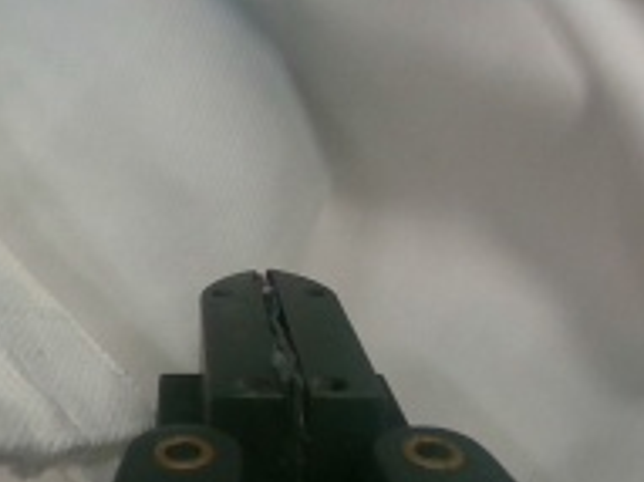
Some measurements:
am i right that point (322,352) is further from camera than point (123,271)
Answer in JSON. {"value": false}
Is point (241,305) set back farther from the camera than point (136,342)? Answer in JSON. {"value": false}
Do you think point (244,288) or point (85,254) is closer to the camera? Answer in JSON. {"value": "point (244,288)"}
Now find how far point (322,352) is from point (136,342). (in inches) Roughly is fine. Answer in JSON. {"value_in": 2}
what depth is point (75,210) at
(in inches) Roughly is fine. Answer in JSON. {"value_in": 5}
